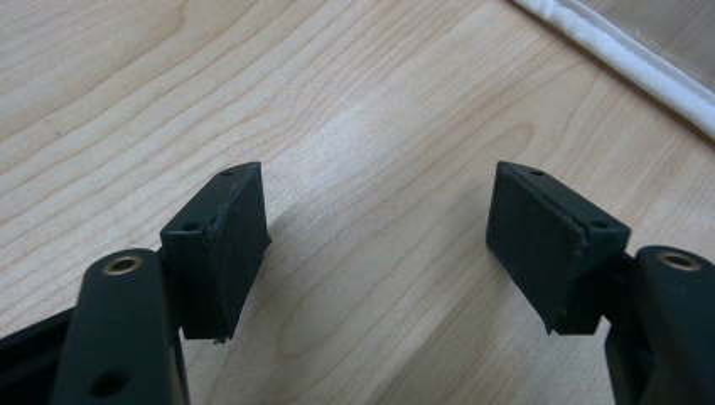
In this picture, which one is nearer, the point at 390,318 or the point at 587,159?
the point at 390,318

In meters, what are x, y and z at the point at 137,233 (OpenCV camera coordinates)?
(-0.064, 0.009, 0.106)

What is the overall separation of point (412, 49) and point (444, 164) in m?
0.051

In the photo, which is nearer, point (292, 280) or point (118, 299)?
point (118, 299)

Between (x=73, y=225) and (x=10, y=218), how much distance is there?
0.019 m

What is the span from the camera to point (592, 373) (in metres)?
0.091

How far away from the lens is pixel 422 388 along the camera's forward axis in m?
0.090

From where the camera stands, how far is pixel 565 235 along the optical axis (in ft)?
0.226

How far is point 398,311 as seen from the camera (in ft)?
0.321

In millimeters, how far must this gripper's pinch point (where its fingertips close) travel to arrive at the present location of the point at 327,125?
30

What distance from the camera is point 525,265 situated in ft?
0.270

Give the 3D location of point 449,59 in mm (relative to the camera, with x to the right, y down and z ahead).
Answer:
(34, -53, 136)

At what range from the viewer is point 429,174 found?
0.378ft

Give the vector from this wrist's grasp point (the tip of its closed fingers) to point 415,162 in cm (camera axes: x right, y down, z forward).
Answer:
(1.4, -0.8, 1.0)

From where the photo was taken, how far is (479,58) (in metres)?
0.136

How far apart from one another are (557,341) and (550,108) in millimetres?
78

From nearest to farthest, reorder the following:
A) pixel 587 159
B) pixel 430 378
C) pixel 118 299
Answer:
pixel 118 299, pixel 430 378, pixel 587 159

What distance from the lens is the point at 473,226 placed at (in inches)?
4.26

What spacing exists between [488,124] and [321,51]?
0.066 meters

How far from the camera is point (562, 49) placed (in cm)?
13.9

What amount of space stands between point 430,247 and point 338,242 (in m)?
0.027

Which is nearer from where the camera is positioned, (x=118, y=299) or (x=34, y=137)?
(x=118, y=299)

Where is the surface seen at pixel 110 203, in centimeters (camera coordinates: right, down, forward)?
(-7.5, 0.0, 11.0)

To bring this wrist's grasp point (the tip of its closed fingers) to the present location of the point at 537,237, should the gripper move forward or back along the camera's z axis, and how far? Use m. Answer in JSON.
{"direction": "back", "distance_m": 0.030}

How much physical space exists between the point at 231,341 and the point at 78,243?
0.179 feet

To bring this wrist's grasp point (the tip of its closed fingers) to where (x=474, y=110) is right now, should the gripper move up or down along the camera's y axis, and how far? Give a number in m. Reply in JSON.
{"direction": "up", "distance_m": 0.027}

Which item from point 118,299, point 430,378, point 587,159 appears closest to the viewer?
point 118,299
